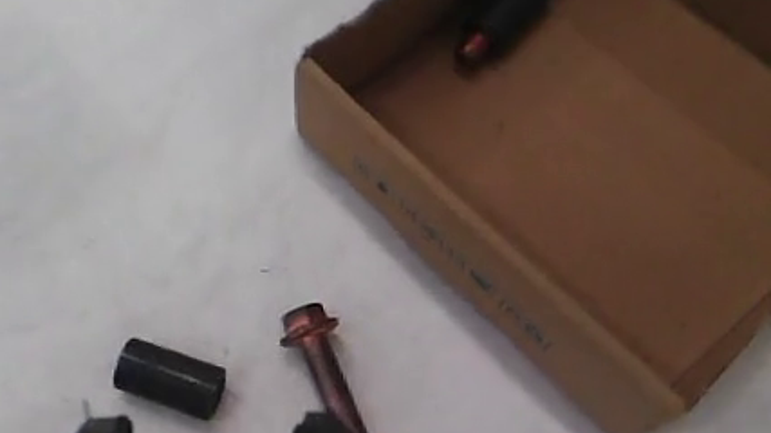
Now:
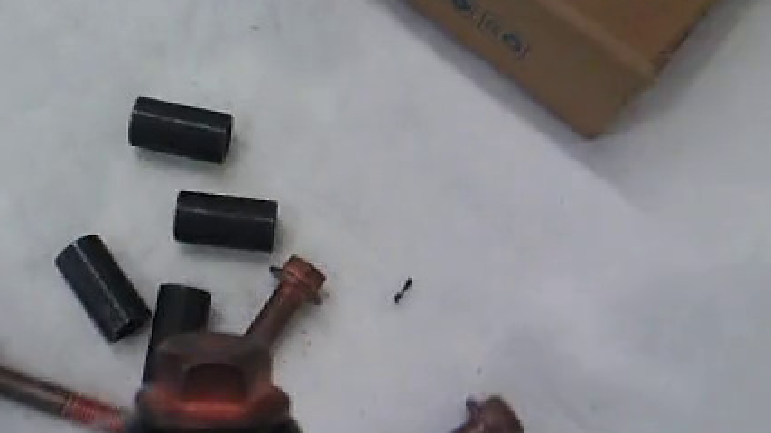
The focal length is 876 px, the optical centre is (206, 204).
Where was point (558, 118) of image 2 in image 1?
[586, 414]
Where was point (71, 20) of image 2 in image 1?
[75, 242]
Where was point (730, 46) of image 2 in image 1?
out of view
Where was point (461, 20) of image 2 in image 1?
[482, 296]
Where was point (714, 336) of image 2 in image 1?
out of view
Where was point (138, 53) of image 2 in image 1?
[138, 284]
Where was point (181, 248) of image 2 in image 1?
out of view
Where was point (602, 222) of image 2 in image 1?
out of view
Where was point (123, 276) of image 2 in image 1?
out of view
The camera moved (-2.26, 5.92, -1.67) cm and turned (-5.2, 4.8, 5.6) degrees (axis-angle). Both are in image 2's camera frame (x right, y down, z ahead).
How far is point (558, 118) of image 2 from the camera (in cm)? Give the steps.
In image 1: (586, 414)
Lens distortion: small
With the camera's turn undone = (586, 414) rotated by (5.2, -4.8, -5.6) degrees = (511, 294)
Shift in y = 294 - 118 = 176 px
Pixels from centre = 294 - 204 = 90 px
Depth = (focal length · move down - pixels from centre · move ahead) / shift = (876 · 5.92 - 90 · (-1.67)) / 176 = (5185.92 - (-150.3)) / 176 = 5336.22 / 176 = 30.3 cm
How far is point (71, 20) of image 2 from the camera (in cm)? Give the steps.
In image 1: (75, 242)
Lens distortion: small
With the camera's turn undone = (75, 242) rotated by (5.2, -4.8, -5.6) degrees = (0, 179)
Shift in y = 179 - 20 = 159 px
Pixels from centre = 179 - 204 = -25 px
Depth = (focal length · move down - pixels from centre · move ahead) / shift = (876 · 5.92 - (-25) · (-1.67)) / 159 = (5185.92 - 41.75) / 159 = 5144.17 / 159 = 32.4 cm
